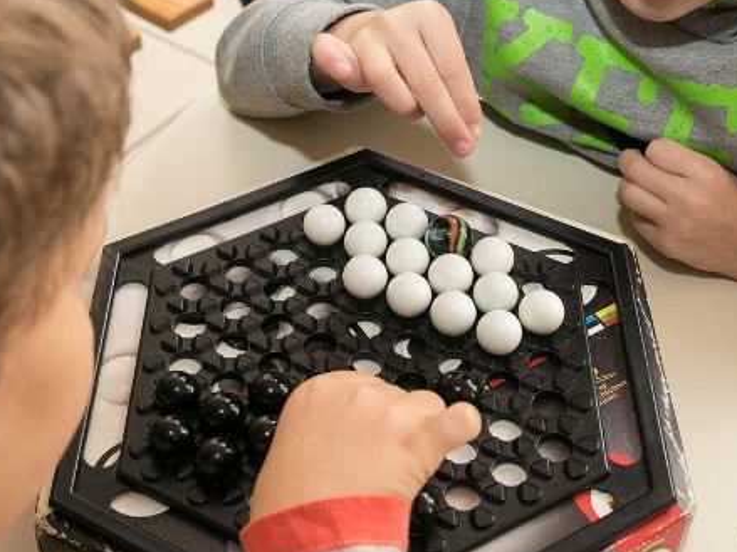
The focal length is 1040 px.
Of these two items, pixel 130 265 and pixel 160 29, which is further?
pixel 160 29

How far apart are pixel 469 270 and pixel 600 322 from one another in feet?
0.30

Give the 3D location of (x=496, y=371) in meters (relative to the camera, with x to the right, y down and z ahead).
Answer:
(0.08, 0.06, 0.64)

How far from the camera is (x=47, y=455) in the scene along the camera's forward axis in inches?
17.5

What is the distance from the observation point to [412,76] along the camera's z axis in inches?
29.9

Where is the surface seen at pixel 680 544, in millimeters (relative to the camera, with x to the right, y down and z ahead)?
(179, 154, 587)

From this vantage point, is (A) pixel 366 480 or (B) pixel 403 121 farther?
(B) pixel 403 121

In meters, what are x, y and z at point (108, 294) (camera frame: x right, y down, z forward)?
(-0.17, 0.01, 0.67)

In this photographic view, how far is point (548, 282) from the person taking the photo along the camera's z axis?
68 centimetres

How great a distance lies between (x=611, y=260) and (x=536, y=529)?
0.70ft

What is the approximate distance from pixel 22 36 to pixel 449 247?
16.1 inches

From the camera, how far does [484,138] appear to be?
885 millimetres

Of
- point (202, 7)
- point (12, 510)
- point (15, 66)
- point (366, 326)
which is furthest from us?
point (202, 7)

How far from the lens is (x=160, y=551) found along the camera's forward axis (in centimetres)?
55

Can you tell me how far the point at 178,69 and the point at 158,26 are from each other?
0.15 metres

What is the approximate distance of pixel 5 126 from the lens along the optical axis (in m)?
0.32

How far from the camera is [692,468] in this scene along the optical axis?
64 cm

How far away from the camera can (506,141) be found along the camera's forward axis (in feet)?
2.89

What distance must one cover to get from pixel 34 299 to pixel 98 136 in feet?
0.21

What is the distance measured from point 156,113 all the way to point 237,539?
1.29m

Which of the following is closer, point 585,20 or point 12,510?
point 12,510

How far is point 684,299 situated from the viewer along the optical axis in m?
0.75

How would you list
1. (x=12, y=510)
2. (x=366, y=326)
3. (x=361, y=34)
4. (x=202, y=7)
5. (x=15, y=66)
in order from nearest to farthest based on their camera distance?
1. (x=15, y=66)
2. (x=12, y=510)
3. (x=366, y=326)
4. (x=361, y=34)
5. (x=202, y=7)
